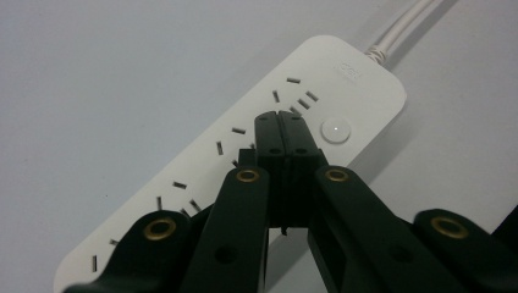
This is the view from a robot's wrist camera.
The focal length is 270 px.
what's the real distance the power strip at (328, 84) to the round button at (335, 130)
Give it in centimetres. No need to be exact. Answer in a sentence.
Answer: Between the power strip at (328, 84) and the round button at (335, 130), the distance is 3 centimetres.
